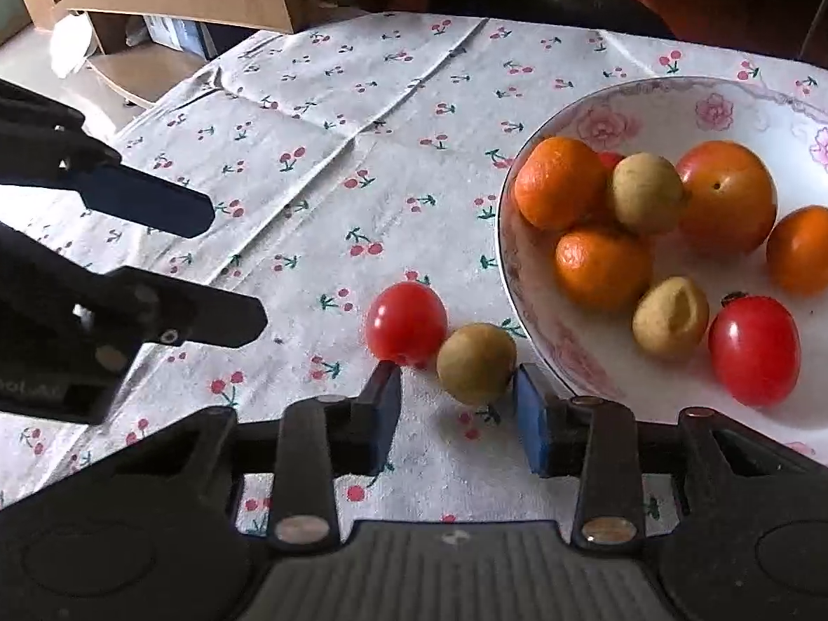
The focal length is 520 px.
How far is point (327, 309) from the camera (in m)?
0.20
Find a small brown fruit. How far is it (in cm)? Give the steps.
Location: (476, 363)
Edges: (460, 402), (491, 324)
Size in pixels = sqrt((491 - 460)**2 + (402 - 324)**2) = 84 px
Physical size ~ 2.5 cm
Depth = focal length * physical size / size in pixels = 520 * 2.5 / 84 = 15.5 cm
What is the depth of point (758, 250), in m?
0.17
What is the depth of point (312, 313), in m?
0.20
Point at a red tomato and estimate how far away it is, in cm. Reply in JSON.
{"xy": [406, 325], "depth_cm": 16.1}
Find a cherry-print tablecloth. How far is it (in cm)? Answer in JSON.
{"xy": [324, 160], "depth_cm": 25.2}
